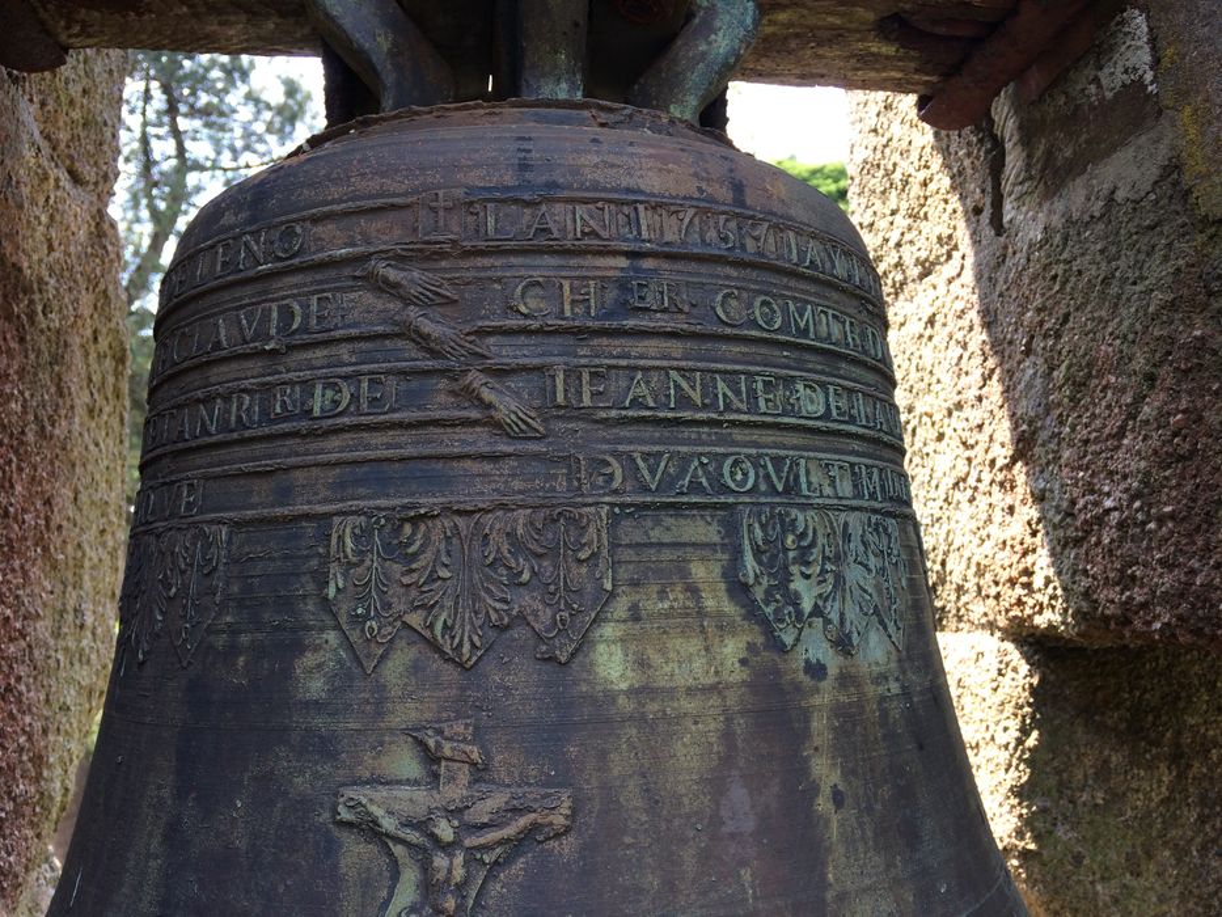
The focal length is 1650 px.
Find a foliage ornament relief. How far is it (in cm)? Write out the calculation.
Pixel: (469, 578)
Endpoints: (328, 586), (611, 570)
Apparent size = √((611 − 328)² + (586 − 570)²) = 283 px
Real size ≈ 13.0 cm
Distance = focal length × real size ÷ apparent size = 1650 × 13.0 ÷ 283 = 75.8 cm
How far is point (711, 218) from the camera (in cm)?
82.6
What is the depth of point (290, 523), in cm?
78.1
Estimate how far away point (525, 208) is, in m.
0.80
